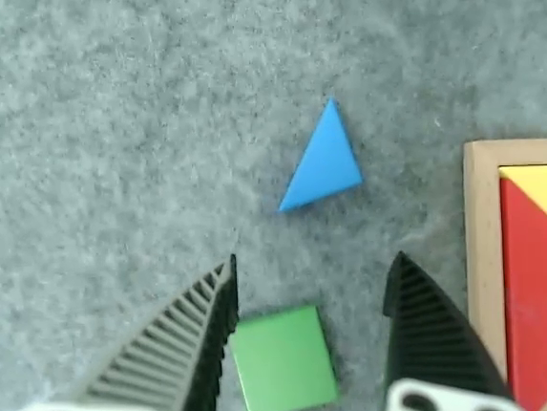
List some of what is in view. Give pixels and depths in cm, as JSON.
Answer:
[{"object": "light blue triangle", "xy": [324, 160], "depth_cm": 16.2}, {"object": "green square", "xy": [282, 361], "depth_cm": 16.1}]

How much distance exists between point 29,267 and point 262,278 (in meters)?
0.092

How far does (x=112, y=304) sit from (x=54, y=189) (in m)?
0.051

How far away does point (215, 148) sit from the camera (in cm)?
17.0

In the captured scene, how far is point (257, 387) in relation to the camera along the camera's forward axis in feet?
0.532

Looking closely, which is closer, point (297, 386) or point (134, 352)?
point (134, 352)

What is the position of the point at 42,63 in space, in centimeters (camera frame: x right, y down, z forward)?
(-9.1, -5.6, 17.4)

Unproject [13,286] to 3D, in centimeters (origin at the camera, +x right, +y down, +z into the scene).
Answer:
(-10.2, 3.2, 17.2)

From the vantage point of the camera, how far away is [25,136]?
17.4 centimetres

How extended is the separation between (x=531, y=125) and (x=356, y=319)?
0.338 ft

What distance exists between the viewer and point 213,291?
0.111 meters

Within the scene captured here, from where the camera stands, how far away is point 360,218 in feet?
0.555

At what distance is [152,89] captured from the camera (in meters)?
0.172

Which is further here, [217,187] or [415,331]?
[217,187]

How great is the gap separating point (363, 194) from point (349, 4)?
7.6 centimetres

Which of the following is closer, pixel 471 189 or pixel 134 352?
pixel 134 352

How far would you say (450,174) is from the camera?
169 mm

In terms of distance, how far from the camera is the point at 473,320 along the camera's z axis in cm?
16.2
